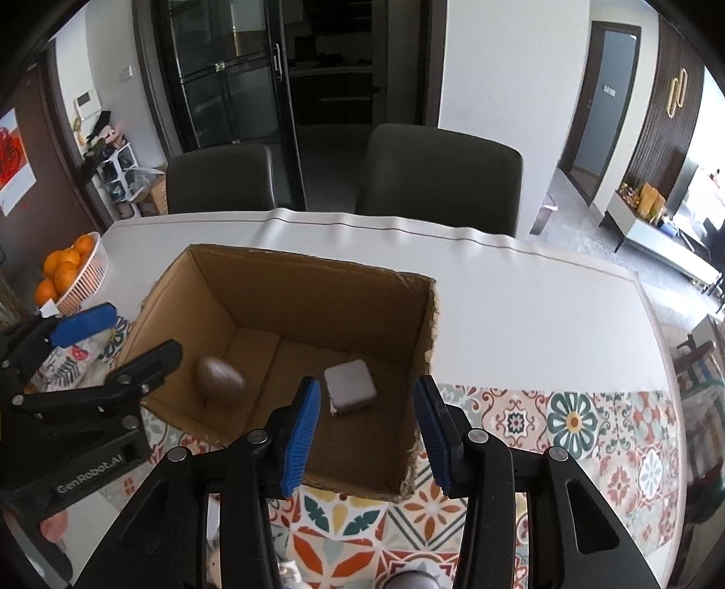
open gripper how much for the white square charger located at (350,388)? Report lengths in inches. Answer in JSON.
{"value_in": 1.8}

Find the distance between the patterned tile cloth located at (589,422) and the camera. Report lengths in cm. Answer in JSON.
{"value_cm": 26.1}

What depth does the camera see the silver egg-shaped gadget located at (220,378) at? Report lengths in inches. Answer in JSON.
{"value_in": 10.4}

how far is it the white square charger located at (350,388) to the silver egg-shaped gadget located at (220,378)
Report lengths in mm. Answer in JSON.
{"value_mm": 140}

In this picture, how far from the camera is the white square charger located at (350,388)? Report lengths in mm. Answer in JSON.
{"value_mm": 262}

